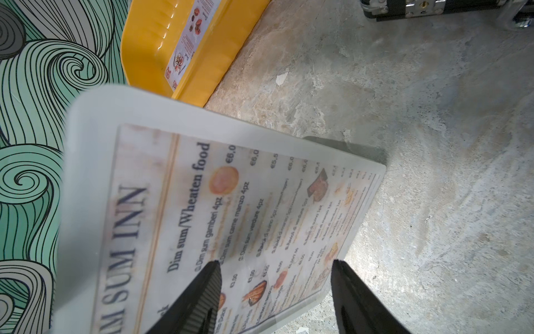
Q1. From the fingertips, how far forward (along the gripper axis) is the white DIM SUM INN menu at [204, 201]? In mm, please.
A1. 8 mm

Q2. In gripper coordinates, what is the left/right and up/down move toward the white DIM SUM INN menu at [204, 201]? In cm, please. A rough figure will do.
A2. left by 3 cm, then up by 4 cm

